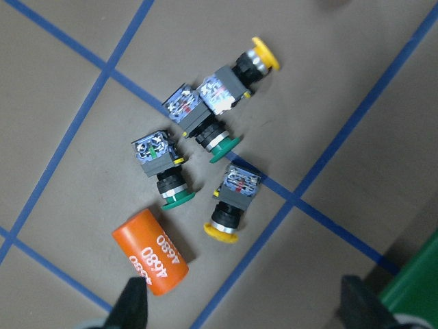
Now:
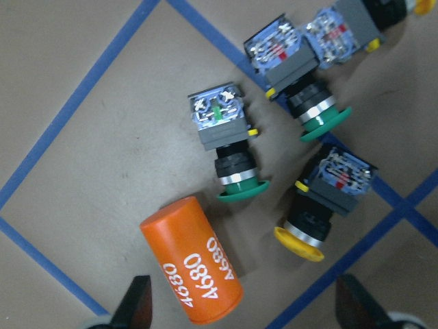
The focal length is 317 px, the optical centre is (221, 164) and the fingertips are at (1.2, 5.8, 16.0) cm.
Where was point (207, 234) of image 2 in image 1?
[157, 233]
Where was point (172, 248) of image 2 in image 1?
[133, 245]
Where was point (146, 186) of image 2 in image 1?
[116, 205]
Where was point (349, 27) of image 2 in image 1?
[226, 88]
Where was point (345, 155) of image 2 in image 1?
[238, 169]
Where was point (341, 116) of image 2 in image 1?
[231, 143]
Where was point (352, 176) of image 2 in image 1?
[245, 183]
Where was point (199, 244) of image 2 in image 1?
[150, 241]
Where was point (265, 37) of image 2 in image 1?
[175, 99]
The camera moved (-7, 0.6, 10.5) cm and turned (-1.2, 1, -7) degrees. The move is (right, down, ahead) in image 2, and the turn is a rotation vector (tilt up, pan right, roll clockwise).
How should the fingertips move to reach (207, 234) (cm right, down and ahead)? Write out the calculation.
Same point in image 1: (157, 233)
Lens distortion: small
Corrected for the turn = (157, 233) rotated by (1.2, -1, 7) degrees = (144, 218)
Shift in x = 144 - 207 = -63 px
Pixels from centre = 144 - 221 = -77 px
Depth = (focal length × move right - pixels from centre × move ahead) / shift = (317 × (-7) - (-77) × 10.5) / (-63) = (-2219 - (-808.5)) / (-63) = -1410.5 / (-63) = 22.4 cm
Right of the camera = (x - centre x) × depth / focal length = (207 - 221) × 22.4 / 317 = -1.0 cm
Down from the camera = (y - centre y) × depth / focal length = (234 - 164) × 22.4 / 317 = 4.9 cm
From the fingertips = (right, down, depth) - fingertips = (-1.0, 4.9, 22.4) - (1.2, 5.8, 16.0) = (-2.2, -0.9, 6.4) cm
Would closing now pinch that exact spot? no
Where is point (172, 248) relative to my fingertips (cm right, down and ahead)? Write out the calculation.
Same point in image 1: (133, 245)
Lens distortion: small
Corrected for the turn = (133, 245) rotated by (1.2, -1, 7) degrees = (119, 227)
Shift in x = 119 - 172 = -53 px
Pixels from centre = 119 - 221 = -102 px
Depth = (focal length × move right - pixels from centre × move ahead) / shift = (317 × (-7) - (-102) × 10.5) / (-53) = (-2219 - (-1071)) / (-53) = -1148 / (-53) = 21.7 cm
Right of the camera = (x - centre x) × depth / focal length = (172 - 221) × 21.7 / 317 = -3.4 cm
Down from the camera = (y - centre y) × depth / focal length = (248 - 164) × 21.7 / 317 = 5.8 cm
From the fingertips = (right, down, depth) - fingertips = (-3.4, 5.8, 21.7) - (1.2, 5.8, 16.0) = (-4.6, 0.0, 5.7) cm
Would closing now pinch that exact spot? no
